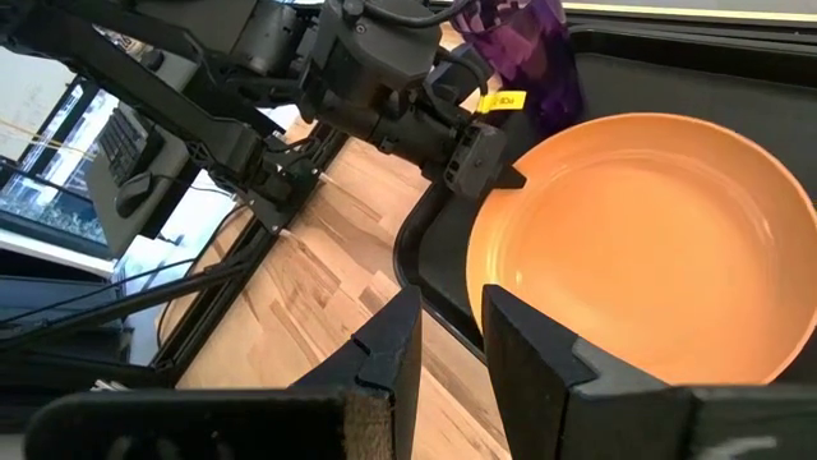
State which way the plate at x=651, y=240 must move sideways for it to be horizontally centred in the photo.
Options: right | left
left
Can you tell me whether the purple cup is within 60 cm of the gripper's fingertips in a straight line?
Options: No | Yes
Yes
Ignoring horizontal offset, is the purple cup down or up from the plate at x=651, y=240 in the frame?
Options: up | down
up
